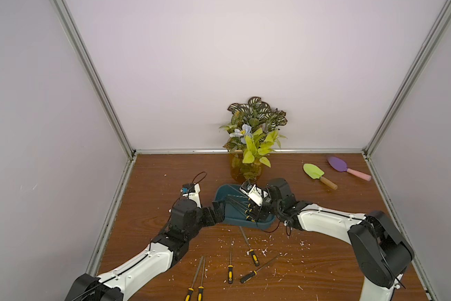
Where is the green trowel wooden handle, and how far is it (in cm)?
(313, 170), 116.6 cm
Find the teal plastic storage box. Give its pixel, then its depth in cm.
(235, 203), 104.2 cm
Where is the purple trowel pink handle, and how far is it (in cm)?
(335, 162), 118.9 cm
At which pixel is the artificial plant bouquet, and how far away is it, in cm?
(254, 126), 105.8 cm
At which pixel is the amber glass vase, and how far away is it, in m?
(247, 172), 1.114 m
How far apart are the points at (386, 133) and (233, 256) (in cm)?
87.8
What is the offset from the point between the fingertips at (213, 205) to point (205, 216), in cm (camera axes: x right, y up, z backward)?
-1.7, -2.5, 9.8
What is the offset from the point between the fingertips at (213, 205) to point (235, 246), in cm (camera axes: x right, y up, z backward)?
7.7, -16.0, -5.8
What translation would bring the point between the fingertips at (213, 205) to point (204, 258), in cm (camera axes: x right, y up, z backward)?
-3.7, -19.3, -2.2
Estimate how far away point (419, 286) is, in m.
0.85
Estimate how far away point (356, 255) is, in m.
0.53
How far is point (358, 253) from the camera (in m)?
0.51
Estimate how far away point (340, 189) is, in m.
1.09
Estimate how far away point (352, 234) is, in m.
0.50
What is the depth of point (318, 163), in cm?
118.9
